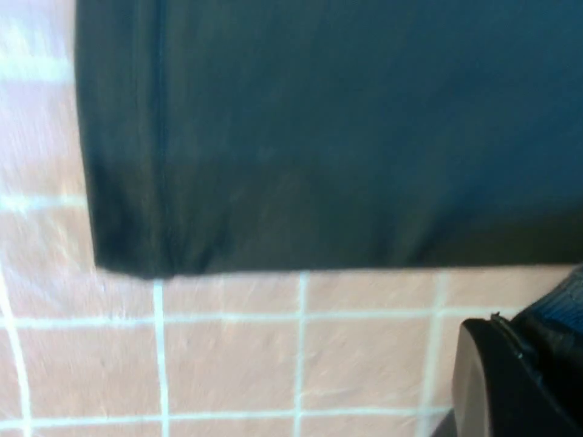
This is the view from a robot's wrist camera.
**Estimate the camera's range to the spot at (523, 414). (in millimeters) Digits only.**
85

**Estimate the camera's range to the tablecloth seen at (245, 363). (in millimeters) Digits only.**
194

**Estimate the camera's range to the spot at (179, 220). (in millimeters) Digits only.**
175

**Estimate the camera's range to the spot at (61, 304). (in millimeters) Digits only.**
182

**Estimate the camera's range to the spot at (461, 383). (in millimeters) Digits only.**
113

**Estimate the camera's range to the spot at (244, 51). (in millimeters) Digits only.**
158

